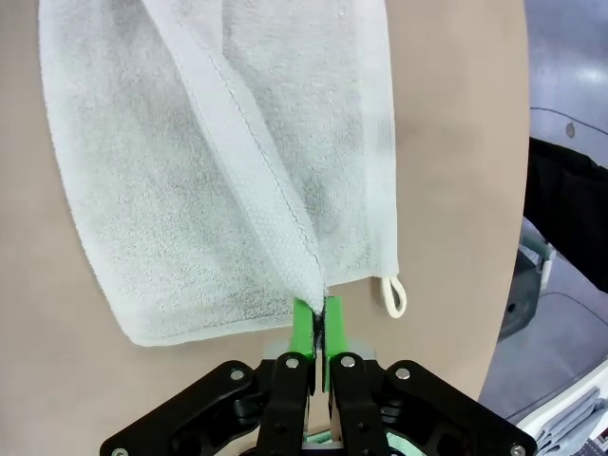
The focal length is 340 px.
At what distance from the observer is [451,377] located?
289 millimetres

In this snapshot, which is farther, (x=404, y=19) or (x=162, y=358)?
(x=162, y=358)

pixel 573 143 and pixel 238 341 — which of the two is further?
pixel 573 143

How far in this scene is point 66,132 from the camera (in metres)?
0.15

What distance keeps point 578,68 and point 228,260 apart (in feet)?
6.12

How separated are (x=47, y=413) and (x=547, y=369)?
2.74 metres

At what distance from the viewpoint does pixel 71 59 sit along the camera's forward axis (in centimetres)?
13.4

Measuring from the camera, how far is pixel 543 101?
1.17m

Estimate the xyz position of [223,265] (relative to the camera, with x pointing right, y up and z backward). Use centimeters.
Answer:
(-4.7, -1.7, -19.6)

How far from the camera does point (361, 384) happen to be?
9.4cm

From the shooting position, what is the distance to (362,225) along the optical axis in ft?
0.67

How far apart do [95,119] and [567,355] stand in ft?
9.54

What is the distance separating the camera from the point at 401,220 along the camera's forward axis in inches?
8.30

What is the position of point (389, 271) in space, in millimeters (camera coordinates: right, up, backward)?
(56, -23, -221)

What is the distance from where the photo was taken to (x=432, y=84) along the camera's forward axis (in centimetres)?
18.1

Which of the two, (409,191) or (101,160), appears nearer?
(101,160)

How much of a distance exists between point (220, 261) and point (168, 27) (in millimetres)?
132
